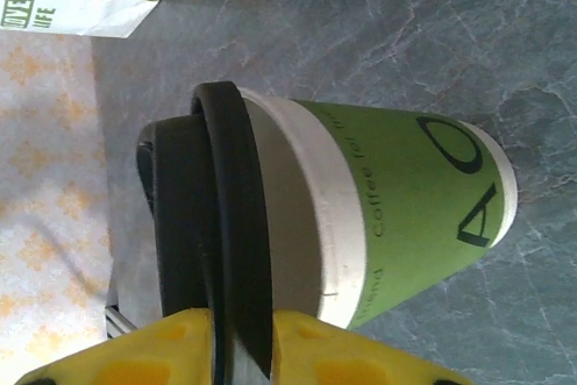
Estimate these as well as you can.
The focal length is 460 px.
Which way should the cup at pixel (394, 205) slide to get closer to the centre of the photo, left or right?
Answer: Left
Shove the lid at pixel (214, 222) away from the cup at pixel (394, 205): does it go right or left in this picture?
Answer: Left
